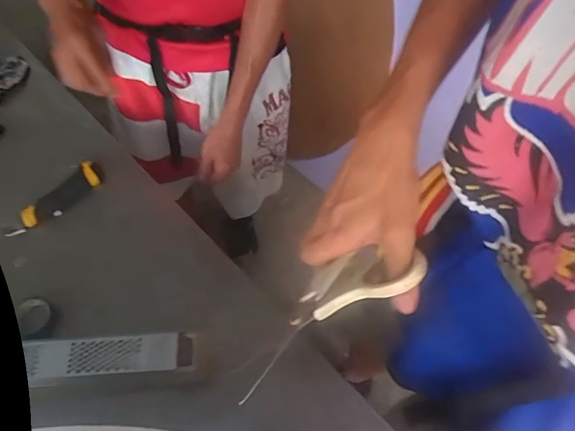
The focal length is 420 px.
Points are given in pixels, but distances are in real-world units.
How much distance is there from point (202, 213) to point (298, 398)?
84.2 centimetres

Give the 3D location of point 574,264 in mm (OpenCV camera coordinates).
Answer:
(162, 28, 240)

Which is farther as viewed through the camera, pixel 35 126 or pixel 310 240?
pixel 35 126

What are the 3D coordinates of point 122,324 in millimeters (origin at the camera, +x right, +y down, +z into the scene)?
(-230, 152, 592)

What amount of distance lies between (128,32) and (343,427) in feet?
2.356

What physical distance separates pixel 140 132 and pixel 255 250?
1.945 feet

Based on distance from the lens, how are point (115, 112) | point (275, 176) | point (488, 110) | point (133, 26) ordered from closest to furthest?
point (488, 110), point (133, 26), point (115, 112), point (275, 176)

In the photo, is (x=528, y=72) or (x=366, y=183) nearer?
(x=528, y=72)

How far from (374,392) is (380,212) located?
409 mm

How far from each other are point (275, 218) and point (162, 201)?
2.412 feet

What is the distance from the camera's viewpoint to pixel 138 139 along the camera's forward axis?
3.028 ft

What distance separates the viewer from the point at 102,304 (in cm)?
59.8

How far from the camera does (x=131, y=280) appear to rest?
2.012ft

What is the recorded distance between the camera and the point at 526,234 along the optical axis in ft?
0.945

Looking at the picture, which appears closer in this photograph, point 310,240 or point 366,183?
point 366,183

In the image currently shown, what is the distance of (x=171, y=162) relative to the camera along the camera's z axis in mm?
1009

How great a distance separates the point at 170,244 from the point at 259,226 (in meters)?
0.744

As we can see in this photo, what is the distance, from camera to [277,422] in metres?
0.516

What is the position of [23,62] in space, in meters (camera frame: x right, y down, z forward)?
(-0.543, -0.315, 0.872)

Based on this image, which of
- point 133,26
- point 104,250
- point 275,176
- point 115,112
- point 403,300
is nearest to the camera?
point 403,300

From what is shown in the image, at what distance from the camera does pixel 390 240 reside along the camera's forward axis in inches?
11.63

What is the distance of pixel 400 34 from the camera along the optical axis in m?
1.498

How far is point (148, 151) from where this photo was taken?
3.153 feet
